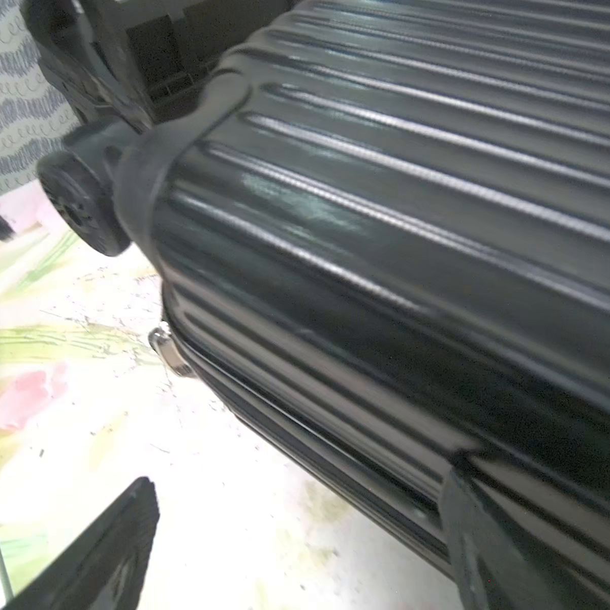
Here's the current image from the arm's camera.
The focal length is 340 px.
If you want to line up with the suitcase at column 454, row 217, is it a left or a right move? right
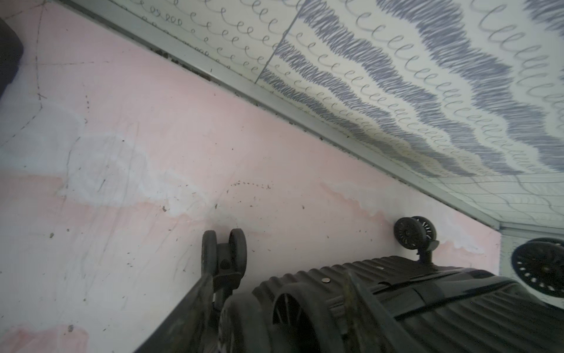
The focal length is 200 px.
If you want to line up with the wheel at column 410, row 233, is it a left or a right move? right
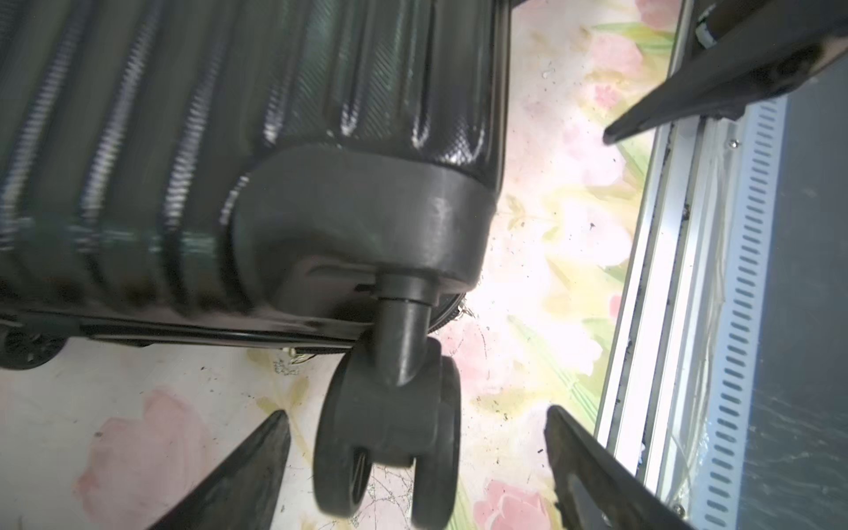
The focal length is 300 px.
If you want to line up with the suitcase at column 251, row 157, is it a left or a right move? left
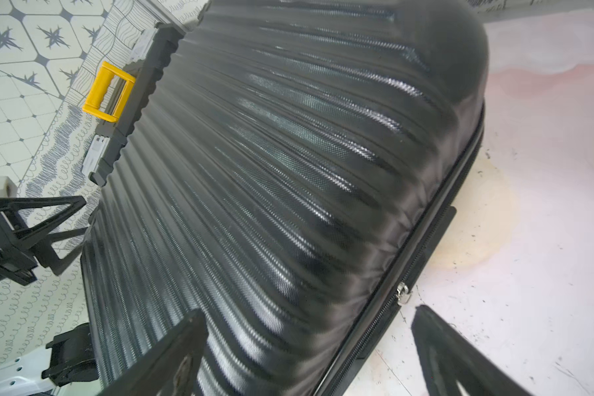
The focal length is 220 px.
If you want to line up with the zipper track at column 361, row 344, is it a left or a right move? right
